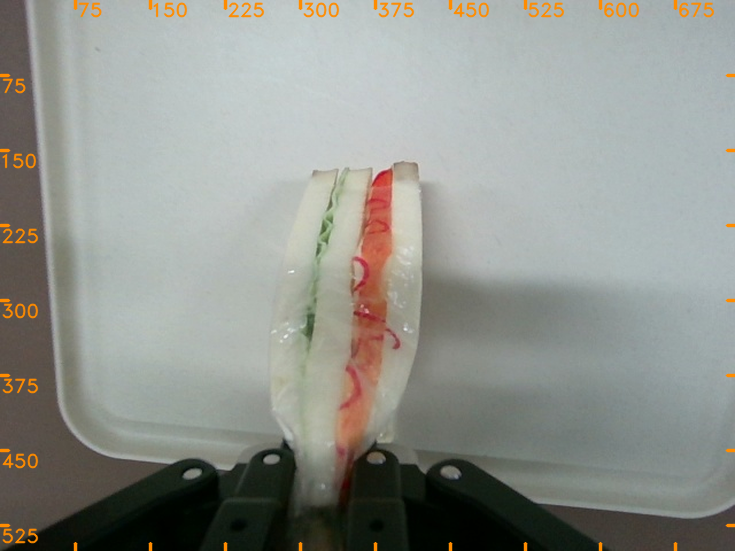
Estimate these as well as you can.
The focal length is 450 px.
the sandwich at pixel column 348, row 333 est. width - 1.8 inches
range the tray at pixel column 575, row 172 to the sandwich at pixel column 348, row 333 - 5.9 inches
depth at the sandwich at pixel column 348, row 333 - 5.4 inches
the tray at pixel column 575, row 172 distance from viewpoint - 8.5 inches
